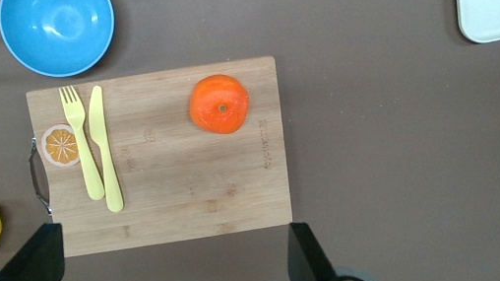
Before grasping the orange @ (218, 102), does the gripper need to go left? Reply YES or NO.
NO
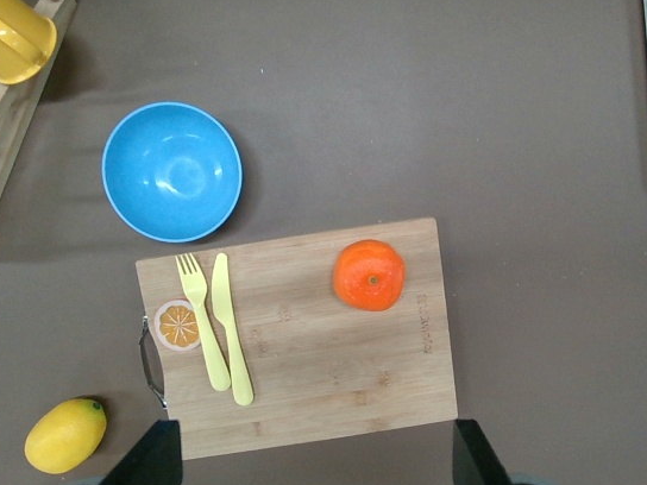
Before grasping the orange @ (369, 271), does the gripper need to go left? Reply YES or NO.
NO
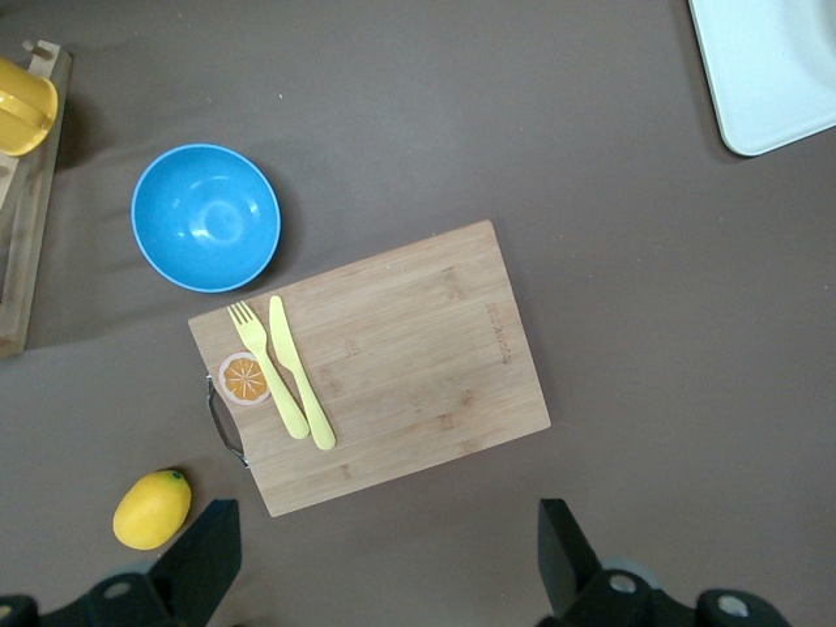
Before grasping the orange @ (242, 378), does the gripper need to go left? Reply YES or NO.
YES
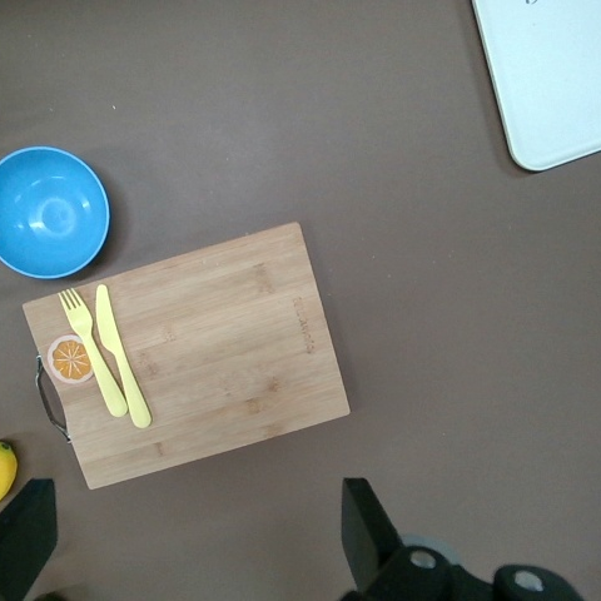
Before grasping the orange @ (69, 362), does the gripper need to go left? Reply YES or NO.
YES
